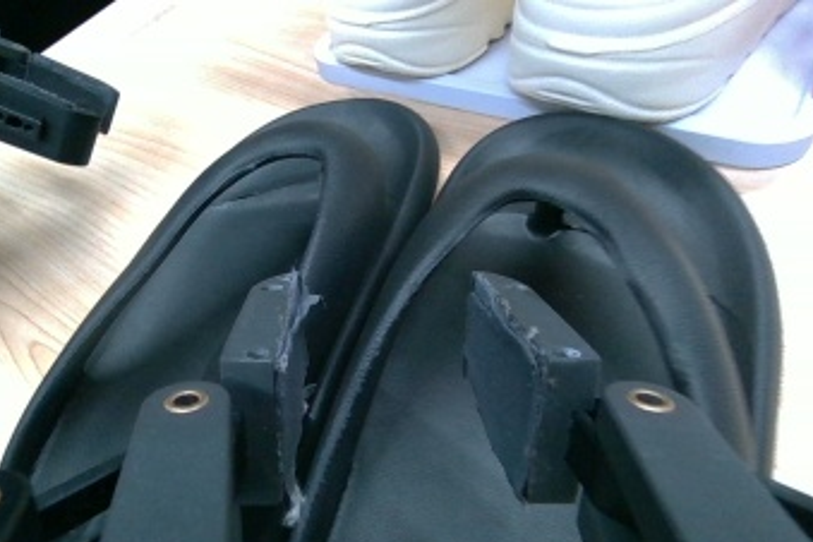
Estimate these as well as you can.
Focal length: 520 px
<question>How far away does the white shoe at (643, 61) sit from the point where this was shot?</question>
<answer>About 18.4 cm.</answer>
